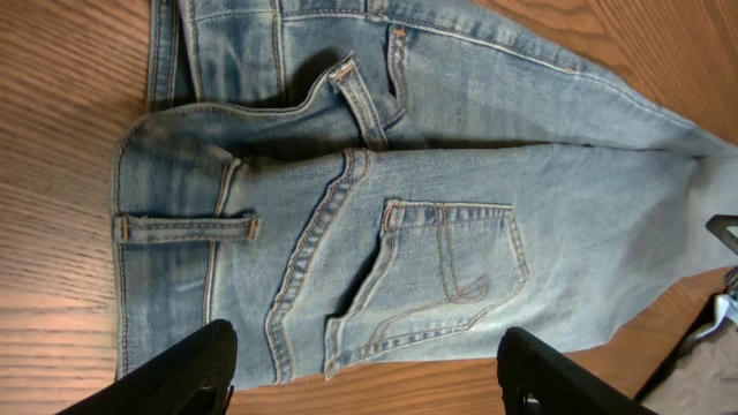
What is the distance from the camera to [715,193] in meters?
0.446

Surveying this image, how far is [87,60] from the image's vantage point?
14.7 cm

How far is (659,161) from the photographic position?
36.9 cm

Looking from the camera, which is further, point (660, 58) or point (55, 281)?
point (660, 58)

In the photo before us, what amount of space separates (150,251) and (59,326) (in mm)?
62

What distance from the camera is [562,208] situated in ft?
1.031

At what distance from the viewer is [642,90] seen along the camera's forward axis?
1.049ft

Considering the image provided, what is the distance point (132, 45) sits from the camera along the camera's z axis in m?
0.152

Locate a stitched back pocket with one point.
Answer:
(444, 271)

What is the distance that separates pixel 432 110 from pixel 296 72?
87 millimetres

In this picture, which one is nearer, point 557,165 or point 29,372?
point 29,372

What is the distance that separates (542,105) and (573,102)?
0.032m

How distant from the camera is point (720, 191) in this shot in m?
0.450

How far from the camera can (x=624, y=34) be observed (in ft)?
0.928

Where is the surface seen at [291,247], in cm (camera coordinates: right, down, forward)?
(-4.2, 2.0, 19.7)

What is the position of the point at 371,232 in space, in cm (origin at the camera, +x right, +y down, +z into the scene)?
(0.1, 1.4, 21.8)

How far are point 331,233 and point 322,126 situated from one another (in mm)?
58

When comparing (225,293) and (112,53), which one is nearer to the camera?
(112,53)
